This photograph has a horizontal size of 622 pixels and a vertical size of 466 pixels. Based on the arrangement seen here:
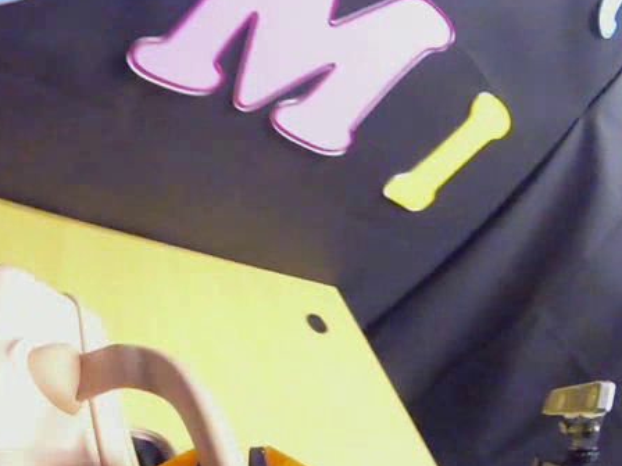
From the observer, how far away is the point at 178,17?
0.436 metres

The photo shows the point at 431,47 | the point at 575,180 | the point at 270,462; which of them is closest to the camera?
the point at 270,462

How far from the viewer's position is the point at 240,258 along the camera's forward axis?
0.790m

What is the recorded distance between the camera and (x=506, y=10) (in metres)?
0.587

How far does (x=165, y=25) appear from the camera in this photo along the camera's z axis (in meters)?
0.438

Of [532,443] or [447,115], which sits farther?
[532,443]

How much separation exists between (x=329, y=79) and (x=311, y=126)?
0.086 meters

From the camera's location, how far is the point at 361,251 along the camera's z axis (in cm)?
90.8

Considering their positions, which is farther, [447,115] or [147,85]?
[447,115]

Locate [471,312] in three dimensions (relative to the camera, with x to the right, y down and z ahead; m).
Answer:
(0.451, 0.243, 1.160)

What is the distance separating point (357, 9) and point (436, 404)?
1.150 metres

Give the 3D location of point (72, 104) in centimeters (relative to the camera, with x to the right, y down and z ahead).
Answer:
(-28.3, -18.3, 46.4)

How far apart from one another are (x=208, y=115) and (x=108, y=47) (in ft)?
0.557

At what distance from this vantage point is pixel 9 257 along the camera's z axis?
49.5 centimetres

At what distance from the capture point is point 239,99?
553 millimetres

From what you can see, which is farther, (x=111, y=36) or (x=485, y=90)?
(x=485, y=90)

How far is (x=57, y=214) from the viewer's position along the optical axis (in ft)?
1.927

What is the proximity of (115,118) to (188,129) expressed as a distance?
99 mm

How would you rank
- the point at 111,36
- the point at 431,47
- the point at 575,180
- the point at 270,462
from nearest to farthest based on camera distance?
the point at 270,462 → the point at 111,36 → the point at 431,47 → the point at 575,180

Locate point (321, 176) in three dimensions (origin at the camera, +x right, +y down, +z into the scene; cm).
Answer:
(1.8, -10.2, 71.1)

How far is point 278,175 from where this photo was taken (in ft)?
2.224

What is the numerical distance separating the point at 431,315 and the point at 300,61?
89.2 centimetres

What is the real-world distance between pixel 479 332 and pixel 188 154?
96.5 centimetres
